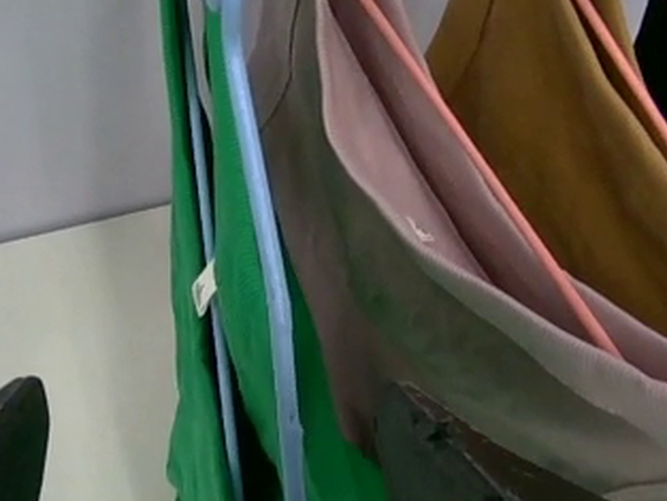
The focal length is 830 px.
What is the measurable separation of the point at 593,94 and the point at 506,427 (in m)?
0.13

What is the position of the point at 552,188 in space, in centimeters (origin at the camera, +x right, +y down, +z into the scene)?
(9.0, -2.5, 36.0)

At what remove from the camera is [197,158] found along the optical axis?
0.28 m

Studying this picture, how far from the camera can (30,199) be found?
56.0cm

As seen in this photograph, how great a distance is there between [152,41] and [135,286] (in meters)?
0.19

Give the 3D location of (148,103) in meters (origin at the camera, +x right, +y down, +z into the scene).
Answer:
(-0.117, -0.092, 0.516)

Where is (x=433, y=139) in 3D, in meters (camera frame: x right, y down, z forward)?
(0.037, -0.041, 0.323)

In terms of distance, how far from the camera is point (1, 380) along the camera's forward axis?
53.9cm

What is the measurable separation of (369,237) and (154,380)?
28.3cm

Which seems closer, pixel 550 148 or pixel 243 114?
pixel 243 114

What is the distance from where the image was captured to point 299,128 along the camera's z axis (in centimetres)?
39.6

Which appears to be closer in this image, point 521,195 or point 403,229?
point 403,229

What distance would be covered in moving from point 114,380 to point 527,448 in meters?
0.32

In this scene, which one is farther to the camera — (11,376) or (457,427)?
(11,376)

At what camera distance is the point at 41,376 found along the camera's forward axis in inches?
21.45

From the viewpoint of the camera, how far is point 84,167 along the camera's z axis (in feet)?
1.80

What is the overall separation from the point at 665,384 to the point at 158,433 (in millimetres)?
376

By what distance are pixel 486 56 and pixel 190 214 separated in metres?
0.16

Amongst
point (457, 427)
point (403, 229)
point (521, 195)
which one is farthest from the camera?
point (521, 195)

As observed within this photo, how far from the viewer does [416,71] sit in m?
0.31

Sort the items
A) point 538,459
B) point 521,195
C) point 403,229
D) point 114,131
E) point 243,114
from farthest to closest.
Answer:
point 114,131
point 521,195
point 538,459
point 403,229
point 243,114

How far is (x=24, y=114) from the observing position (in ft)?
1.59

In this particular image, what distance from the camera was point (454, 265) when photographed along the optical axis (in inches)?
10.83
